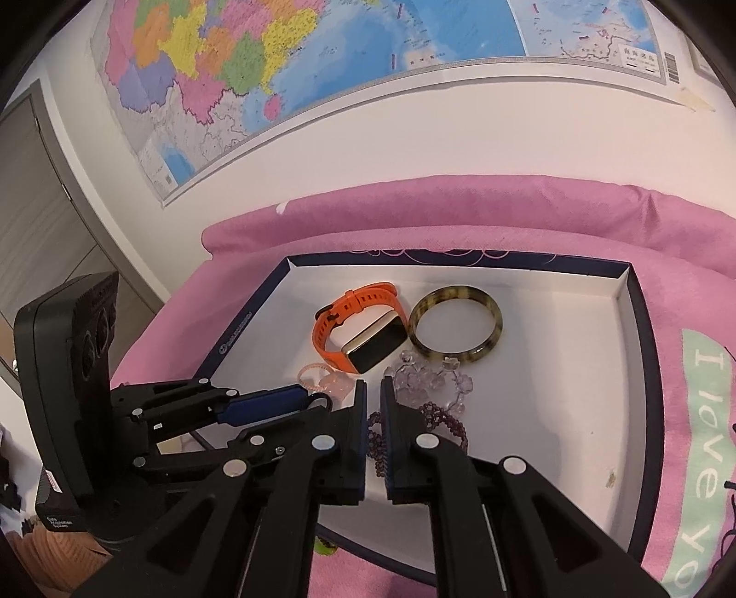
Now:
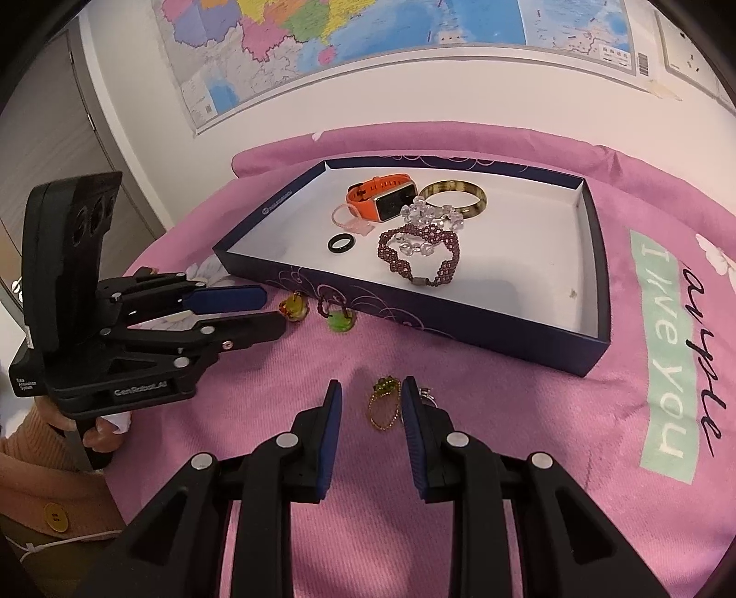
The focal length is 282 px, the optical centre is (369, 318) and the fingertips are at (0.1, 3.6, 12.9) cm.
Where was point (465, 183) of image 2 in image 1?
[470, 288]
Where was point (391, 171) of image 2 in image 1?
[368, 277]
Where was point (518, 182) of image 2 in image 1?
[542, 276]
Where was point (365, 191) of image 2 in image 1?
[338, 314]
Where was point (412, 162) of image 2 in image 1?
[395, 258]
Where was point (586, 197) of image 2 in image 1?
[633, 291]
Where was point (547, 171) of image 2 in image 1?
[581, 258]
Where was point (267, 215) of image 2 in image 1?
[225, 354]
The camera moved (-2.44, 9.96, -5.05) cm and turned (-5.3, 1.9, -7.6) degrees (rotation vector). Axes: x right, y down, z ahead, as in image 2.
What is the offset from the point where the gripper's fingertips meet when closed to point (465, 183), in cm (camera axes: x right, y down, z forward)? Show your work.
In image 1: (470, 288)
Lens distortion: too large to triangulate
Depth ≈ 23.2 cm
Right of the camera ≈ 9.0 cm
Down from the camera ≈ -12.7 cm
From the fingertips = (right, down, depth) − fingertips = (9.0, -12.7, 23.2) − (0.1, 3.6, 12.9) = (8.9, -16.3, 10.3) cm
Is that point where the fingertips would close? no
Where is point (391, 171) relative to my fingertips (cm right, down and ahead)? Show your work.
In image 1: (368, 277)
Lens distortion: too large to triangulate
Depth ≈ 27.4 cm
Right of the camera ≈ 2.3 cm
Down from the camera ≈ -15.8 cm
From the fingertips = (right, down, depth) − fingertips = (2.3, -15.8, 27.4) − (0.1, 3.6, 12.9) = (2.2, -19.4, 14.5) cm
Is that point where the fingertips would close? no
